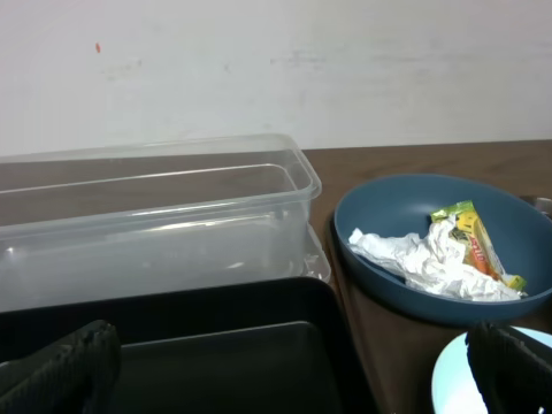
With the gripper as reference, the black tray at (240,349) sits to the left.
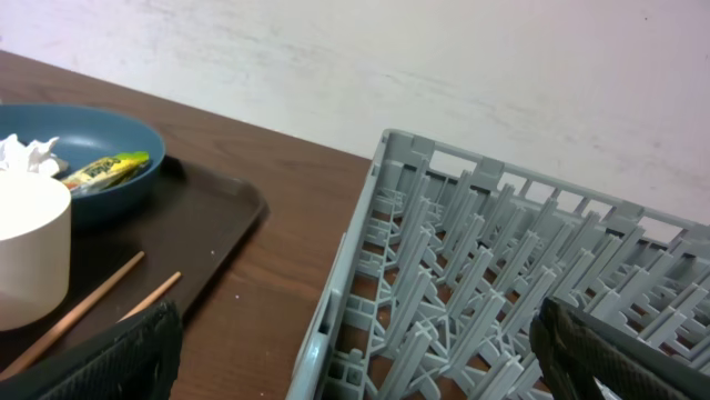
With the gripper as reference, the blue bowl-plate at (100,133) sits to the left.
